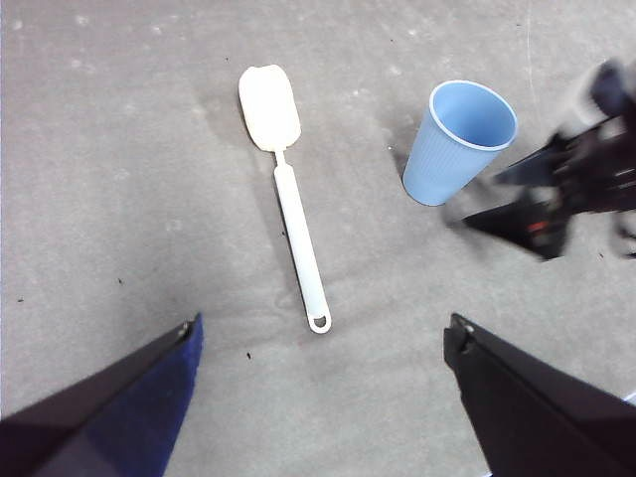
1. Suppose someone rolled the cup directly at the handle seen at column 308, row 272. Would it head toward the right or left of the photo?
left
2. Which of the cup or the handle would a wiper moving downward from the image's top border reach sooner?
the cup
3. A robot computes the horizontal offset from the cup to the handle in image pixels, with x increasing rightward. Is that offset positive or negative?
negative
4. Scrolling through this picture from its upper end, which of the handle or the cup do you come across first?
the cup
